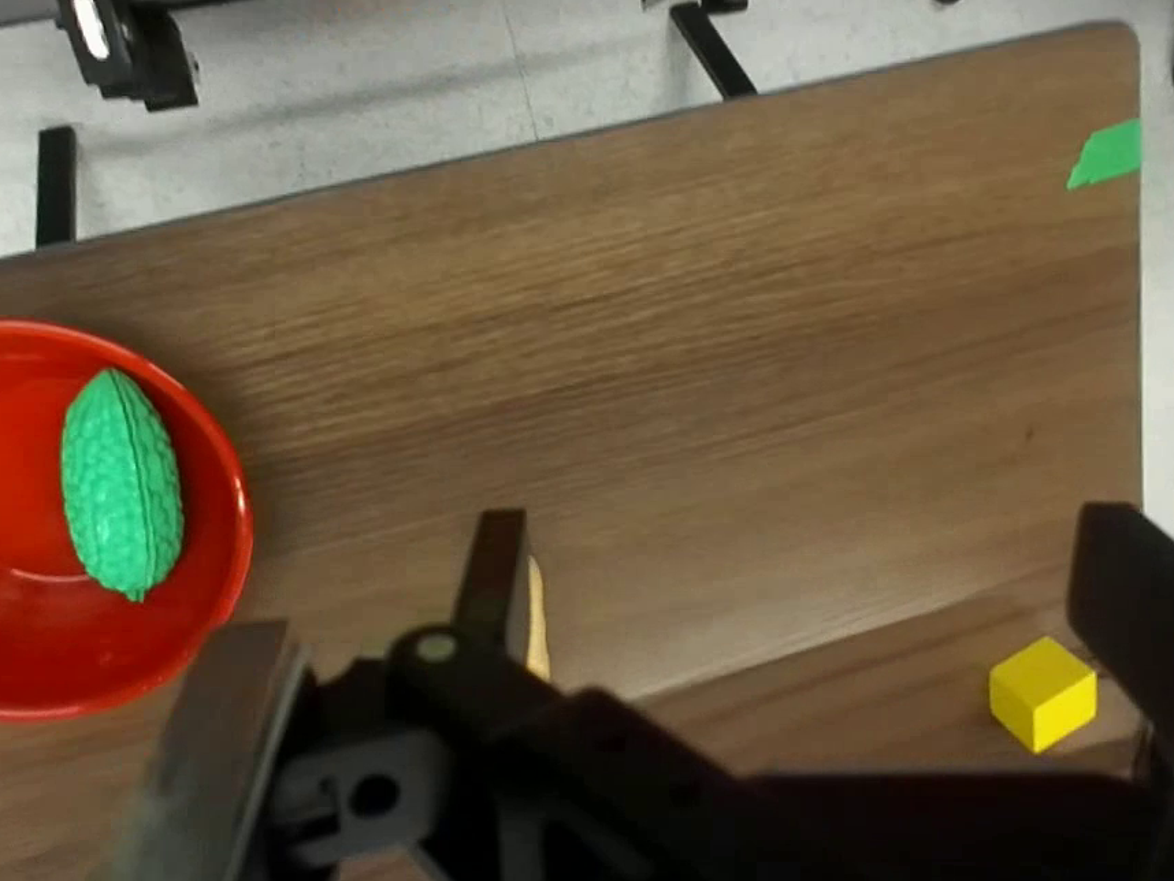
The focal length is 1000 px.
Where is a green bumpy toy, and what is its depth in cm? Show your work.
Location: (116, 457)
Edges: (106, 369), (135, 600)
Size in pixels = sqrt((135 - 106)**2 + (600 - 369)**2) = 233 px
True size ~ 9.4 cm
Depth = focal length * true size / size in pixels = 1000 * 9.4 / 233 = 40.3 cm
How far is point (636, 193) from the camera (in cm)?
44.7
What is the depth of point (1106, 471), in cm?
56.2
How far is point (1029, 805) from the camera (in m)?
0.092
